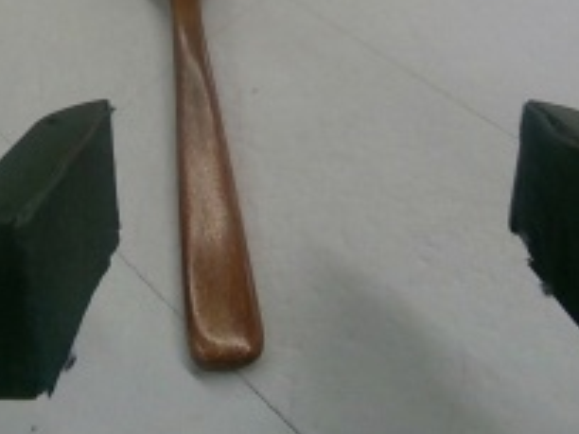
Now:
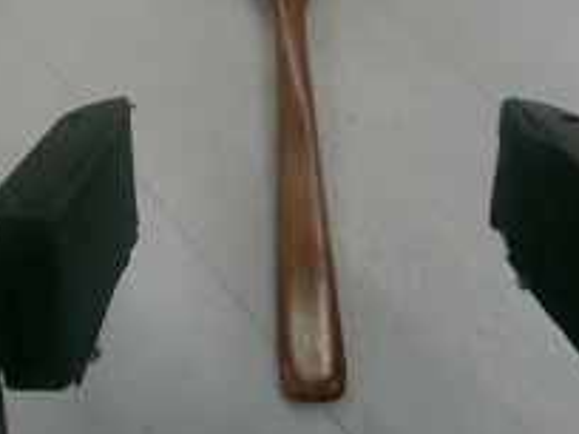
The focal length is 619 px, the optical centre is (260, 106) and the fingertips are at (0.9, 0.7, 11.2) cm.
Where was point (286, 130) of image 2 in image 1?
[185, 103]
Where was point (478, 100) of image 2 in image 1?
[380, 64]
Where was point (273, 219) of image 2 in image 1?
[176, 190]
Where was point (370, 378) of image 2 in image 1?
[292, 341]
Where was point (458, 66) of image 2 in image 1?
[357, 37]
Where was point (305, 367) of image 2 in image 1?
[214, 334]
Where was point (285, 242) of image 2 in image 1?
[187, 210]
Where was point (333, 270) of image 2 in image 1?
[243, 234]
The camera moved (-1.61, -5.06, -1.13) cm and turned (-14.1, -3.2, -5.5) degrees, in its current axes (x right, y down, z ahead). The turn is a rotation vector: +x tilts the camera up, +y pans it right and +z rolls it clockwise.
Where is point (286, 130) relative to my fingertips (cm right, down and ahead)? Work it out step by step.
In image 1: (185, 103)
Lens distortion: small
With the camera's turn undone = (185, 103) rotated by (14.1, 3.2, 5.5) degrees = (226, -58)
Shift in y = -58 - 130 = -188 px
Pixels from centre = -58 - 106 = -164 px
Depth = (focal length * move down - pixels from centre * move ahead) / shift = (619 * (-5.06) - (-164) * (-1.13)) / (-188) = (-3132.14 - 185.32) / (-188) = -3317.46 / (-188) = 17.6 cm
Right of the camera = (x - centre x) * depth / focal length = (286 - 260) * 17.6 / 619 = 0.7 cm
Down from the camera = (y - centre y) * depth / focal length = (130 - 106) * 17.6 / 619 = 0.7 cm
From the fingertips = (right, down, depth) - fingertips = (0.7, 0.7, 17.6) - (0.9, 0.7, 11.2) = (-0.2, 0.0, 6.4) cm
Between the fingers? no
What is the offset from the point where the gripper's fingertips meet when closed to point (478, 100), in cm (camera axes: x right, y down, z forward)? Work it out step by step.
In image 1: (380, 64)
Lens distortion: small
With the camera's turn undone = (380, 64) rotated by (14.1, 3.2, 5.5) degrees = (434, -82)
Shift in y = -82 - 100 = -182 px
Pixels from centre = -82 - 106 = -188 px
Depth = (focal length * move down - pixels from centre * move ahead) / shift = (619 * (-5.06) - (-188) * (-1.13)) / (-182) = (-3132.14 - 212.44) / (-182) = -3344.58 / (-182) = 18.4 cm
Right of the camera = (x - centre x) * depth / focal length = (478 - 260) * 18.4 / 619 = 6.5 cm
Down from the camera = (y - centre y) * depth / focal length = (100 - 106) * 18.4 / 619 = -0.2 cm
From the fingertips = (right, down, depth) - fingertips = (6.5, -0.2, 18.4) - (0.9, 0.7, 11.2) = (5.6, -0.9, 7.2) cm
Between the fingers? no
